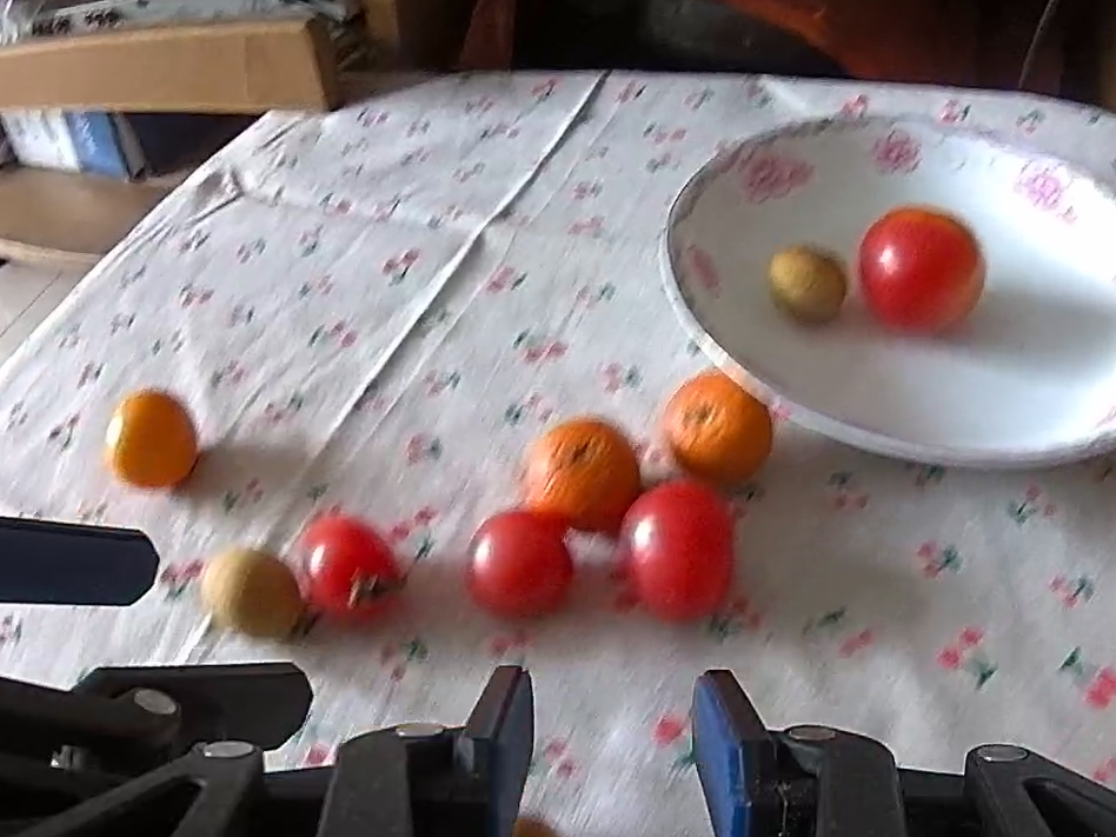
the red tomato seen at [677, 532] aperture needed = 1.1 in.
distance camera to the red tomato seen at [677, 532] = 8.5 in.
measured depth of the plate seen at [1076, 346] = 10.5 in.
